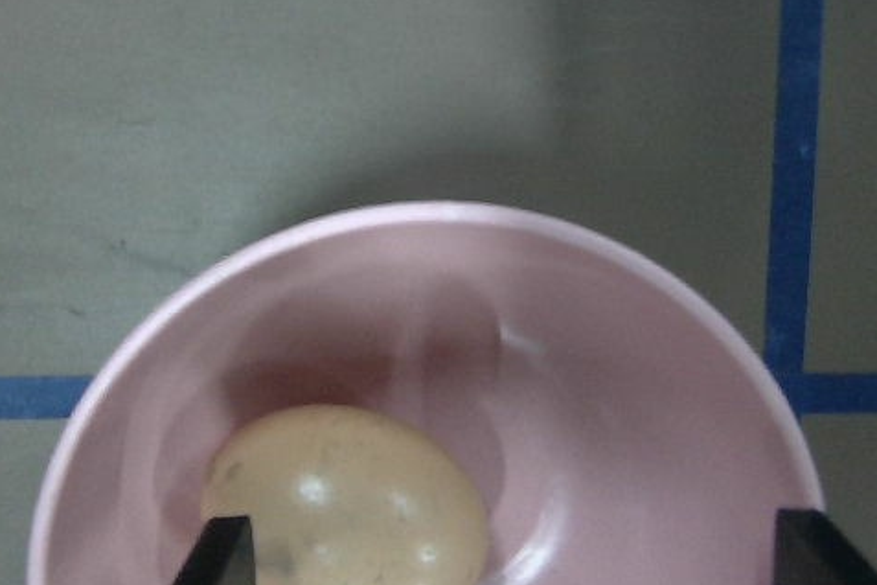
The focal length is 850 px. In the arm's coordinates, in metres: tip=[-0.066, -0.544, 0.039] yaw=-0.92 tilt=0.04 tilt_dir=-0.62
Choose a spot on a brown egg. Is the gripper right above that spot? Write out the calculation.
Brown egg: pixel (368, 519)
Going straight down, the gripper lands at: (490, 468)
Offset right in the picture ≈ -0.026 m
Offset up in the picture ≈ 0.000 m
Picture right, in the arm's axes = (cos(yaw), sin(yaw)) = (cos(-0.92), sin(-0.92)) = (0.606, -0.796)
Picture up, in the arm's axes = (-sin(yaw), cos(yaw)) = (0.796, 0.606)
Move = offset right × picture right + offset up × picture up = -0.026 × (0.606, -0.796) + 0.000 × (0.796, 0.606) = (-0.016, 0.021) m
Target = tip + move = (-0.066, -0.544) + (-0.016, 0.021) = (-0.082, -0.523) m
Distance to move = √((-0.016)² + 0.021²) = 0.026 m
Lined up (within 0.02 m)? 0.026 ≥ 0.02, so no
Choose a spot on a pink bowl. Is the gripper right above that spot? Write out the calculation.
Pink bowl: pixel (629, 444)
Going straight down, the gripper lands at: (490, 468)
Offset right in the picture ≈ 0.029 m
Offset up in the picture ≈ 0.008 m
Picture right, in the arm's axes = (cos(yaw), sin(yaw)) = (cos(-0.92), sin(-0.92)) = (0.606, -0.796)
Picture up, in the arm's axes = (-sin(yaw), cos(yaw)) = (0.796, 0.606)
Move = offset right × picture right + offset up × picture up = 0.029 × (0.606, -0.796) + 0.008 × (0.796, 0.606) = (0.024, -0.018) m
Target = tip + move = (-0.066, -0.544) + (0.024, -0.018) = (-0.042, -0.562) m
Distance to move = √(0.024² + (-0.018)²) = 0.030 m
Lined up (within 0.02 m)? 0.030 ≥ 0.02, so no
